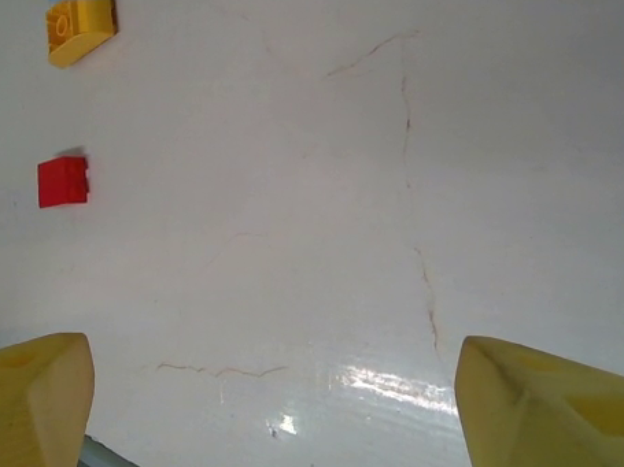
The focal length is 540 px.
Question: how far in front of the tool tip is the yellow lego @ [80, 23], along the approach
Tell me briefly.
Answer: 27 cm in the pointing direction.

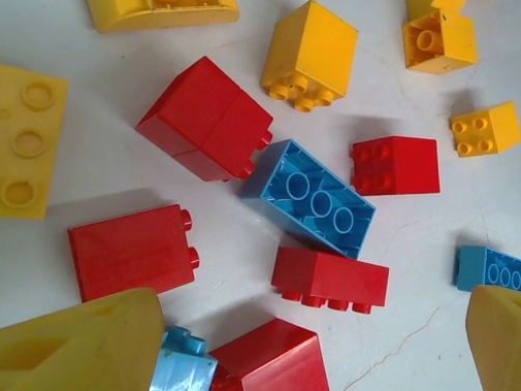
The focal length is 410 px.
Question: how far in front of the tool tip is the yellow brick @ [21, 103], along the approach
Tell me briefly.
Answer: 5 cm in the pointing direction.

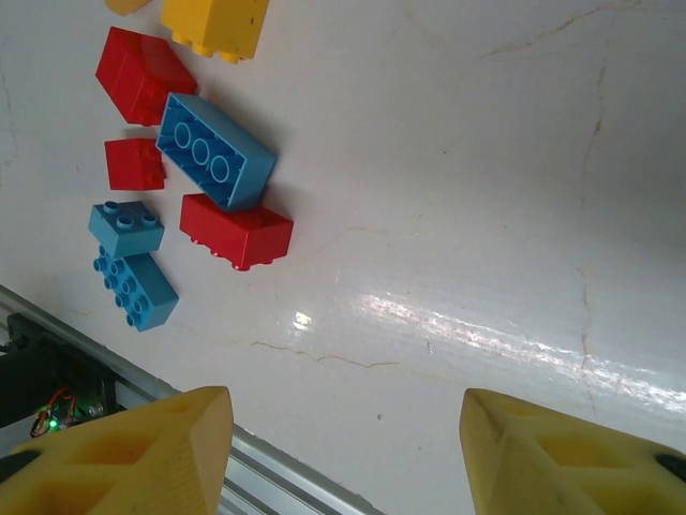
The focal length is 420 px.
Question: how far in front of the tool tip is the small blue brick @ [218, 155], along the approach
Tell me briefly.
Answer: 14 cm in the pointing direction.

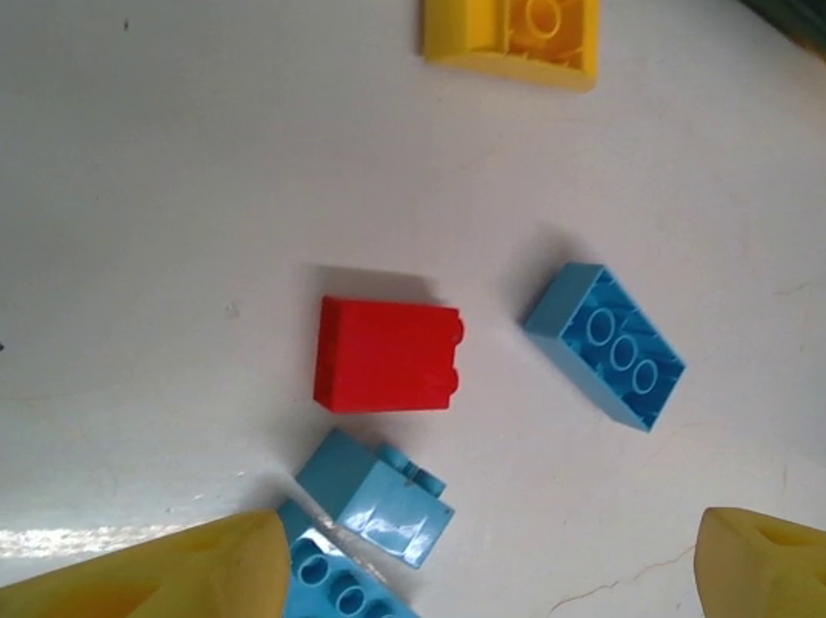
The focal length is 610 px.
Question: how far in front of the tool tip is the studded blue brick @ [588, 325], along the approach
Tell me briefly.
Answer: 12 cm in the pointing direction.

